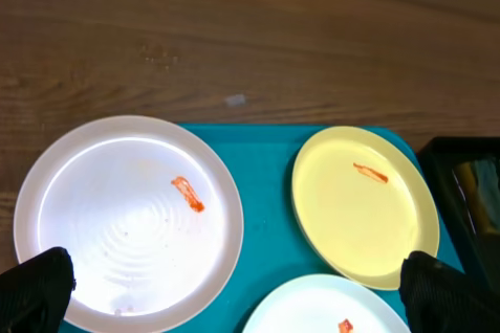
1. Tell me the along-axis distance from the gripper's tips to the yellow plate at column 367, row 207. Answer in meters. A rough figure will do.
0.25 m
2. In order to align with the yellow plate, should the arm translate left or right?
right
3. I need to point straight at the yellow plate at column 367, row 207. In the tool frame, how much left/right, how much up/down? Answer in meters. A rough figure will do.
0.15 m to the right and 0.17 m down
